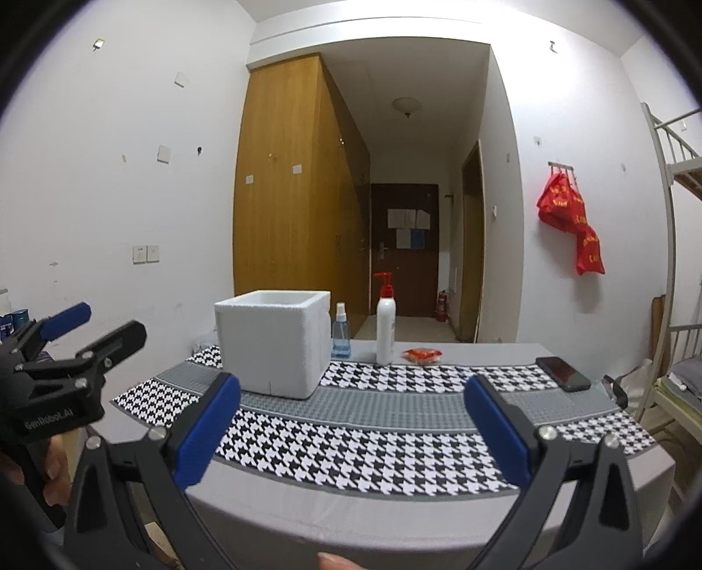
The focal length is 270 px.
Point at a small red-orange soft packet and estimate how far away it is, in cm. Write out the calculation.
Position in the image: (423, 354)
Opposite edges: (402, 356), (441, 356)
Size in the image = 441 - 402 = 39 px
Physical size ≈ 8.9 cm
Depth = focal length × physical size / size in the image = 270 × 8.9 / 39 = 61.6 cm
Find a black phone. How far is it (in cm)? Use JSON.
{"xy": [563, 372], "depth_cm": 42.7}
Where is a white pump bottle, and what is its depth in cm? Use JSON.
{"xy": [385, 322], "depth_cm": 55.3}
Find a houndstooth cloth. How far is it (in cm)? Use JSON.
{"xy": [373, 447], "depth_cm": 30.7}
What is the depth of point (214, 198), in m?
1.47
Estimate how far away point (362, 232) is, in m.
3.39
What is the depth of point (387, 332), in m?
0.56
